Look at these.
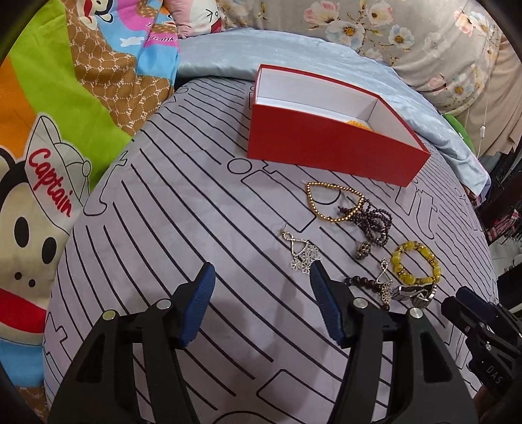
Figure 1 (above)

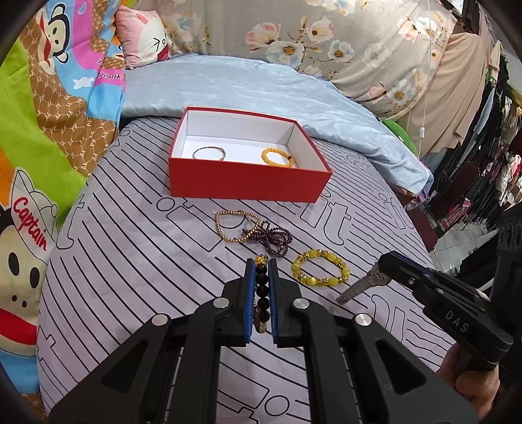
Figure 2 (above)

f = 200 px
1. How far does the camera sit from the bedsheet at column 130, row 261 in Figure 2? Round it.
19 centimeters
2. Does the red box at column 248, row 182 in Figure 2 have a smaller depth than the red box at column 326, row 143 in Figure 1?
No
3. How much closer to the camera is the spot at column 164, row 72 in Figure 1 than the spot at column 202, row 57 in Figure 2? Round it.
48 centimeters
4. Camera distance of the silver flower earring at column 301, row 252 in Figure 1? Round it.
16 centimeters
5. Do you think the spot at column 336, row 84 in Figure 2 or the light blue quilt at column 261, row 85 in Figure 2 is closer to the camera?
The light blue quilt at column 261, row 85 in Figure 2
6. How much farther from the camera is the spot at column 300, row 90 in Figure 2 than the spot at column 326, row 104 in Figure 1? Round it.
47 centimeters
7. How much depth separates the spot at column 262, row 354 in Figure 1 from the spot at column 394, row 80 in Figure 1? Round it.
61 centimeters
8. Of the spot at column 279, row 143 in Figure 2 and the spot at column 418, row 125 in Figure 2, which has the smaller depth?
The spot at column 279, row 143 in Figure 2
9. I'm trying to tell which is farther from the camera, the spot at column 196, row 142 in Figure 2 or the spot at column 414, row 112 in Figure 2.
The spot at column 414, row 112 in Figure 2
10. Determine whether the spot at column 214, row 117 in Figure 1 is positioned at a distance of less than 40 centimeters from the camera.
Yes
